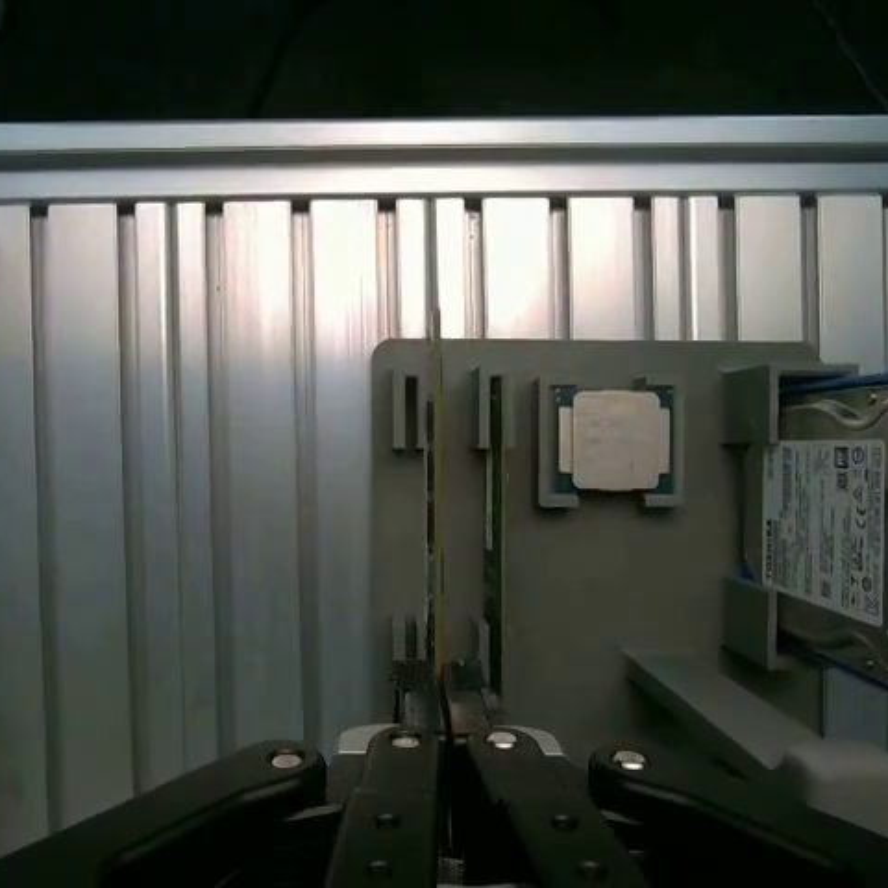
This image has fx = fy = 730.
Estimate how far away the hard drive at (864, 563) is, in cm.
25.1
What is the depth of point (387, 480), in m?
0.330
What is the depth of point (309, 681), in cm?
33.4
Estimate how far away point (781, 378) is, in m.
0.299
